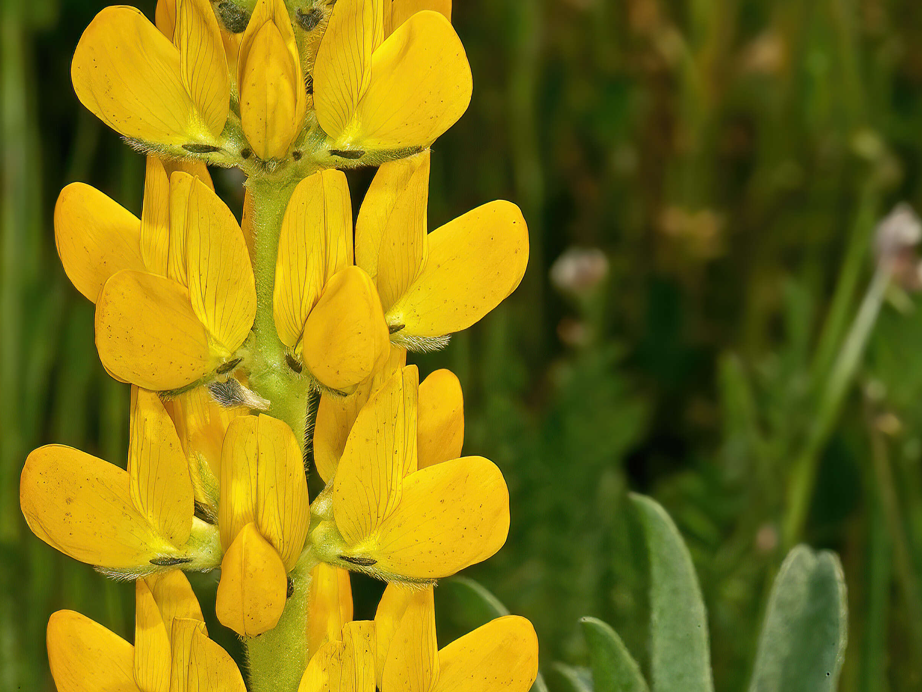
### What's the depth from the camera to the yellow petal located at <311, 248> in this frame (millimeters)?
Around 225 mm.

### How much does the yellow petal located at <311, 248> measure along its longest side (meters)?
Around 0.013 m.

